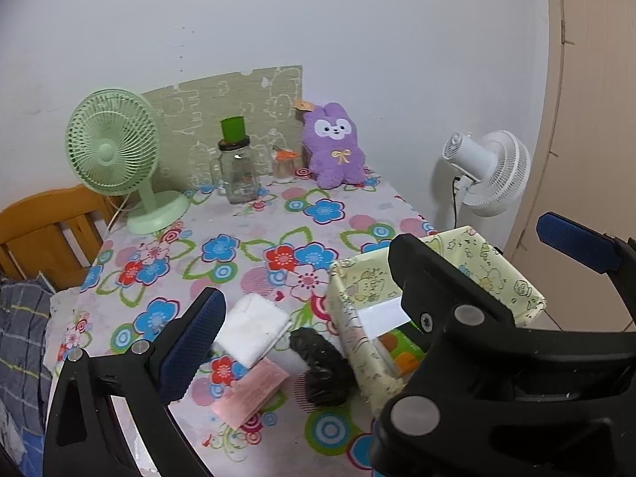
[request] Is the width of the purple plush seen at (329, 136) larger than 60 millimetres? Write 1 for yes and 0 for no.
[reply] 1
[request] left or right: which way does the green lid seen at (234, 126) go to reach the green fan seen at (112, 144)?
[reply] Left
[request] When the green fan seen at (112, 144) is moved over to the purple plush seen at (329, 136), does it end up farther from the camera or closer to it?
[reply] Farther
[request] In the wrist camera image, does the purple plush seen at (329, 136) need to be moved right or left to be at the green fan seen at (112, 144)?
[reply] Left
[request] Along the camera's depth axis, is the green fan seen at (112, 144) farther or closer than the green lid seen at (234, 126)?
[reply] Closer
